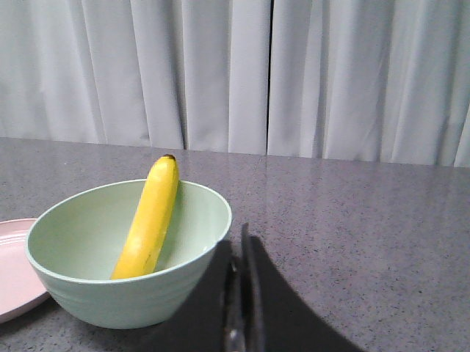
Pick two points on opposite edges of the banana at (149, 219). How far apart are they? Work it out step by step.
True span: about 3.8 cm
Opposite edges: (135, 215), (167, 226)
Apparent span = sqrt((167 - 135)^2 + (226 - 215)^2) = 34 px
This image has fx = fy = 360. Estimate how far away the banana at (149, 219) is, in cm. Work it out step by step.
Distance = focal length * true span / apparent span = 360 * 3.8 / 34 = 40.2 cm
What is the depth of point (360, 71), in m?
0.722
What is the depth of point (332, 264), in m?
0.454
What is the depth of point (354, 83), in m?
0.731
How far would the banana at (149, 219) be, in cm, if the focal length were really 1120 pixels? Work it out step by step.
Distance = focal length * true span / apparent span = 1120 * 3.8 / 34 = 125.2 cm
